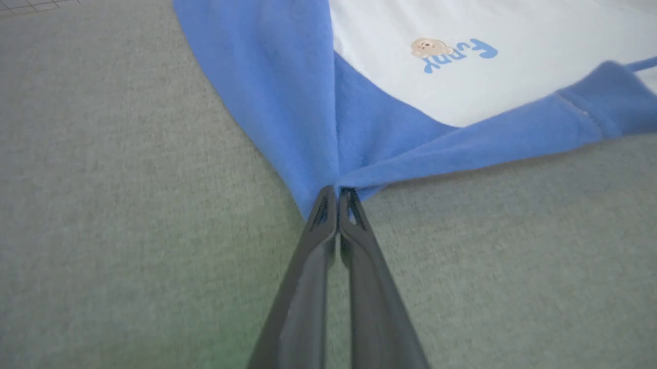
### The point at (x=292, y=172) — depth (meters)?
about 0.128 m

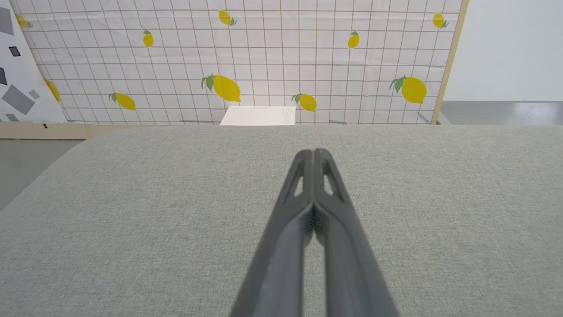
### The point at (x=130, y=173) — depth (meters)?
about 0.373 m

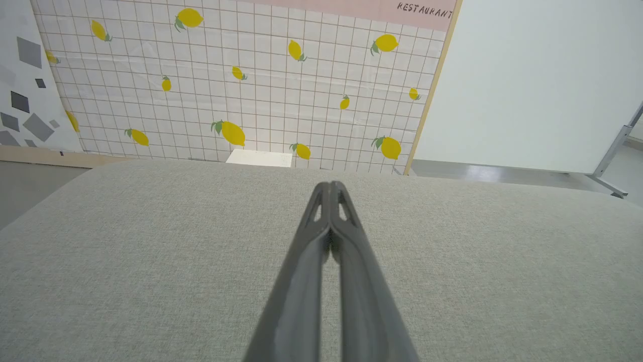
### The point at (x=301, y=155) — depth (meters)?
about 0.982 m

